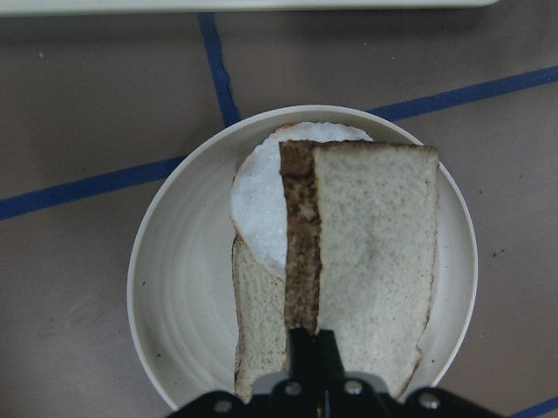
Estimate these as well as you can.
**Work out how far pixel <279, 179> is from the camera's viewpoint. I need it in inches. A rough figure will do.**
About 8in

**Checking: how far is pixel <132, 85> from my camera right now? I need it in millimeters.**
About 216mm

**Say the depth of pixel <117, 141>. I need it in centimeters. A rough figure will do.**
About 22cm

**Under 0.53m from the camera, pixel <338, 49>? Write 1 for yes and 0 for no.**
1

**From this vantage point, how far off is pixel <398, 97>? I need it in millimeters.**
About 247mm

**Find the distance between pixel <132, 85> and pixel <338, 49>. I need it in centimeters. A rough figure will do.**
About 12cm

